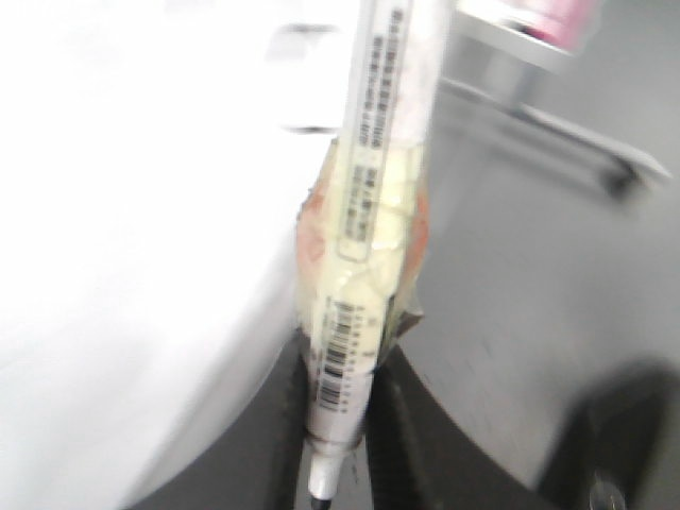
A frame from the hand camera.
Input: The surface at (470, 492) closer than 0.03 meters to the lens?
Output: no
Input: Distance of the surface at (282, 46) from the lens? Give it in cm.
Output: around 21.7 centimeters
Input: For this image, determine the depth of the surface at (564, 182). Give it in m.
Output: around 1.162 meters
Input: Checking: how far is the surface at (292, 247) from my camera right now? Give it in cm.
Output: around 24.0 centimeters
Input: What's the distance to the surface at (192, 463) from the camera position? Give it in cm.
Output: around 6.9 centimeters
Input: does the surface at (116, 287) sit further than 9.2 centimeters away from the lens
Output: yes
